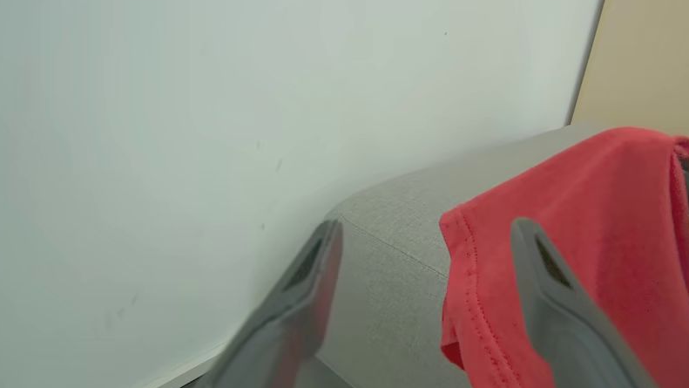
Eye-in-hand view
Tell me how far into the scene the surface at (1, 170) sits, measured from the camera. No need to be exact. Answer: 432 millimetres
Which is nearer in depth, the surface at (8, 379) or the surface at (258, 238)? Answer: the surface at (8, 379)
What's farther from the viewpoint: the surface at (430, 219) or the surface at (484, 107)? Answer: the surface at (484, 107)
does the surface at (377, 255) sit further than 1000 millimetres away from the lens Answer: no
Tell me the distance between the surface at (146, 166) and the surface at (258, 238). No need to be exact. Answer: 204 millimetres
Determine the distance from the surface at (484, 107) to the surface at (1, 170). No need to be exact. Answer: 941 millimetres
